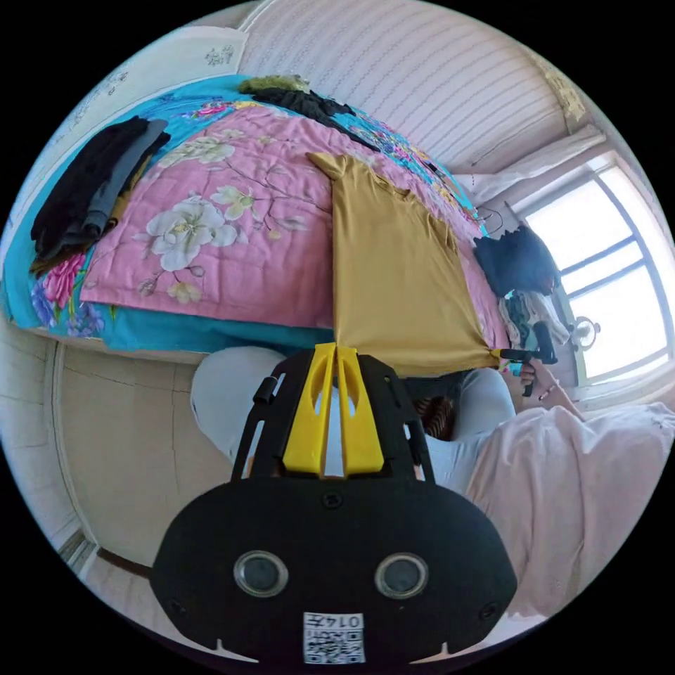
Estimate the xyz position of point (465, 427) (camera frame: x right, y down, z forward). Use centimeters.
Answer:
(32.5, 22.1, 43.4)

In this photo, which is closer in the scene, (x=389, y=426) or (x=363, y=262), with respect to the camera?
(x=389, y=426)

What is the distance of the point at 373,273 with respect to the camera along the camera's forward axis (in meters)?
0.38

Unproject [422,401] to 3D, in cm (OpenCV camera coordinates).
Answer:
(24.4, 17.8, 55.5)

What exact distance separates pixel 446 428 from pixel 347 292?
447 millimetres

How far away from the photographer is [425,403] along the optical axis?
54.6cm

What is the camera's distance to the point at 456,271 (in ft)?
1.92

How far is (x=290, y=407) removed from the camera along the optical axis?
7.8 cm

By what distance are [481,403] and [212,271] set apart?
69.1 cm

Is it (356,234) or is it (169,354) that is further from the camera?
(356,234)

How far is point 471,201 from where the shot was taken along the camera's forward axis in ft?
5.67

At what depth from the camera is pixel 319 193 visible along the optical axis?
1.194 ft

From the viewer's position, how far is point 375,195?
0.47m

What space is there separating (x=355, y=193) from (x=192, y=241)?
402 millimetres

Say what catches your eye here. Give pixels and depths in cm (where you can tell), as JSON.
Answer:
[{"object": "pink floral quilt", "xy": [231, 231], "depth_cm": 25.0}, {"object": "yellow short sleeve", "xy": [394, 271], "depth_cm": 40.9}, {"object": "bed", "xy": [150, 337]}]

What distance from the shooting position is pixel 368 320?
351 mm

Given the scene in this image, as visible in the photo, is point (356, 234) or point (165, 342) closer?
point (165, 342)

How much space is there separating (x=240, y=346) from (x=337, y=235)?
0.26 metres
